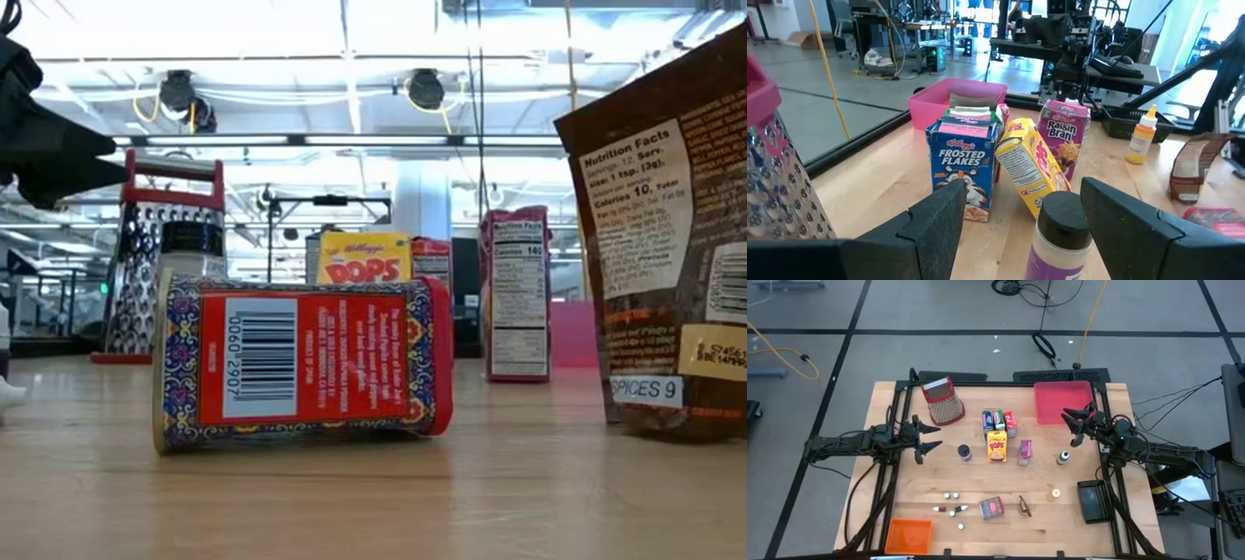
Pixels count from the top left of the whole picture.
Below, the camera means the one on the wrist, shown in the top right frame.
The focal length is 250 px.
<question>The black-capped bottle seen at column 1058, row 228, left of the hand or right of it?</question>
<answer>right</answer>
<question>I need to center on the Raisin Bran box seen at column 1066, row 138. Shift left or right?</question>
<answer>right</answer>
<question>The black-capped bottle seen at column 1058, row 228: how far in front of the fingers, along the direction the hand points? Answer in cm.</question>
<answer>roughly 5.0 centimetres</answer>
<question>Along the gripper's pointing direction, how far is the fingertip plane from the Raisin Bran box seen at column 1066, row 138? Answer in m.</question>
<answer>roughly 0.281 metres</answer>
